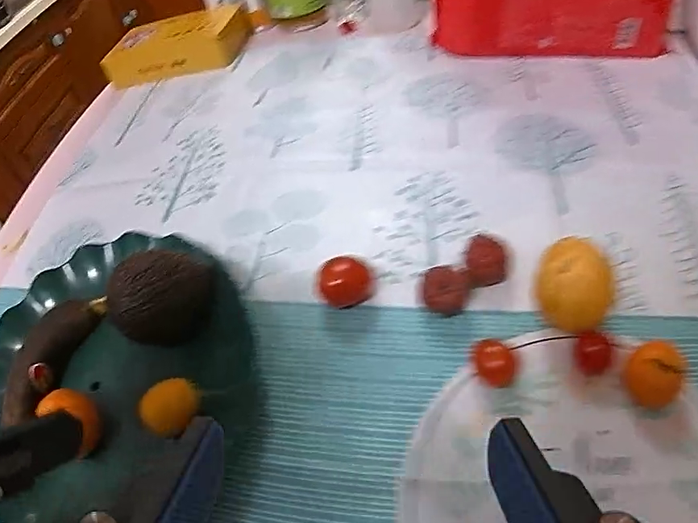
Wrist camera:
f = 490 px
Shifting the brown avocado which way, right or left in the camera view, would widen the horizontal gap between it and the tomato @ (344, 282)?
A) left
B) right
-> A
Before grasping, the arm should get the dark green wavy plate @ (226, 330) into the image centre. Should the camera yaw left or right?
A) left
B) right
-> A
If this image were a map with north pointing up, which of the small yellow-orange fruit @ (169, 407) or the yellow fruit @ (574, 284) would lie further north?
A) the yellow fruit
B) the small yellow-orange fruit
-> A
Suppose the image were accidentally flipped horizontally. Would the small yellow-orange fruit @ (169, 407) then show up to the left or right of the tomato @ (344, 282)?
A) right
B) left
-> A
